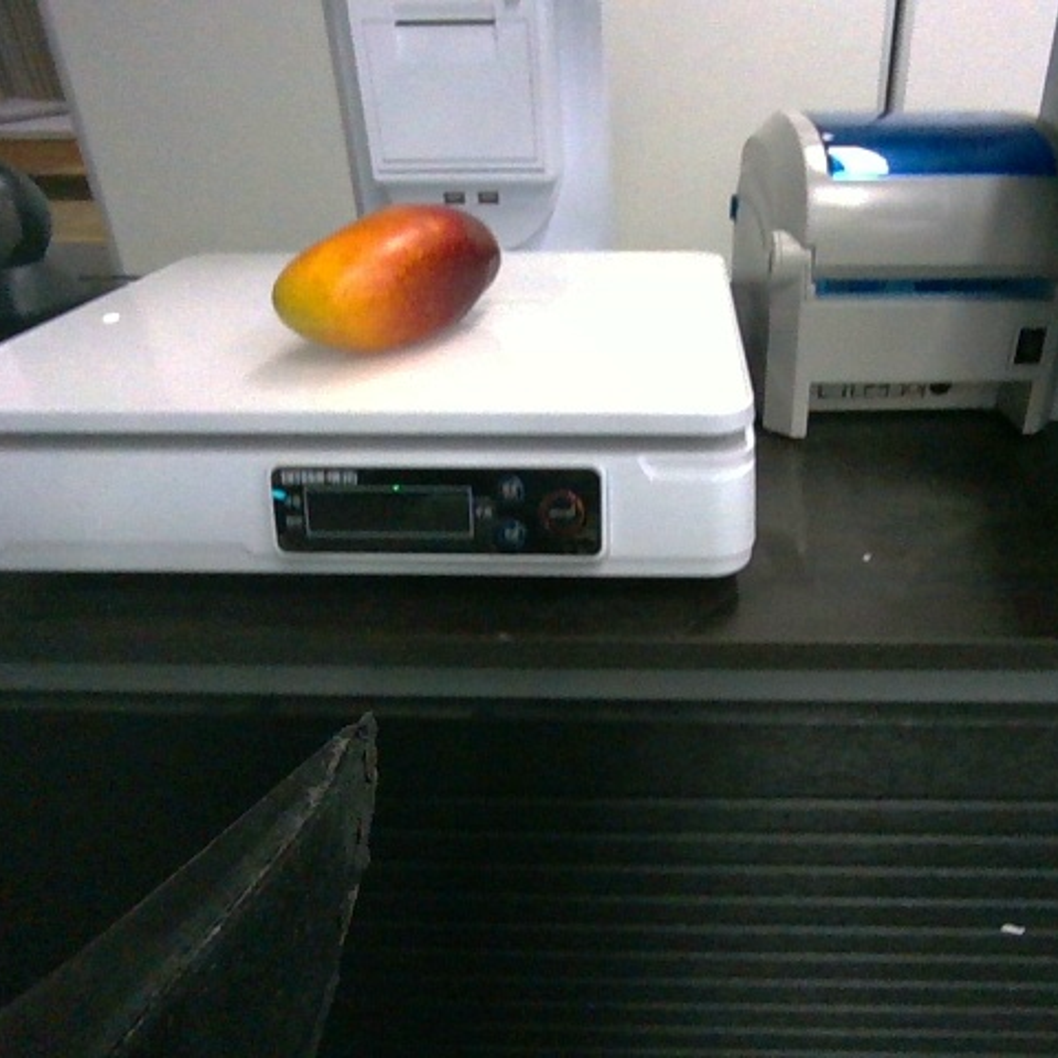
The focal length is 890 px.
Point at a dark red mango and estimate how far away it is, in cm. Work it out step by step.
Pixel: (391, 274)
Edges: (359, 222), (419, 342)
Apparent size = √((419 − 359)² + (342 − 222)²) = 134 px
True size ≈ 5.7 cm
Depth = focal length × true size ÷ apparent size = 890 × 5.7 ÷ 134 = 37.9 cm
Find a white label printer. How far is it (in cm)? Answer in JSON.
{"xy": [918, 265], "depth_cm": 48.8}
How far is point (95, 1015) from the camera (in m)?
0.063
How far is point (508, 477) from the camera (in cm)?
35.2
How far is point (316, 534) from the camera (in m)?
0.359
